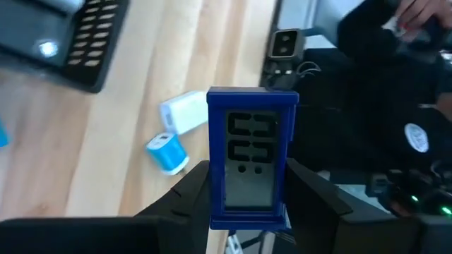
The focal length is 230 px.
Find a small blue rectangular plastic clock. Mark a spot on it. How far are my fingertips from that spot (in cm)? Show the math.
Where the fingertips would meet: pixel (249, 169), depth ≈ 11.0 cm
Small blue rectangular plastic clock: pixel (251, 111), depth ≈ 8.5 cm
Forward = object depth - fingertip depth = 8.5 - 11.0 = -2.5 cm
Right of the fingertips ≈ -0.1 cm
Down from the fingertips ≈ -2.6 cm
Straight-line distance = √(forward² + right² + down²) = √((-2.5)² + (-0.1)² + (-2.6)²) = 3.6 cm
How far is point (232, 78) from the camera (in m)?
0.32
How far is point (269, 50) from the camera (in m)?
0.36
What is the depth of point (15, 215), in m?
0.17
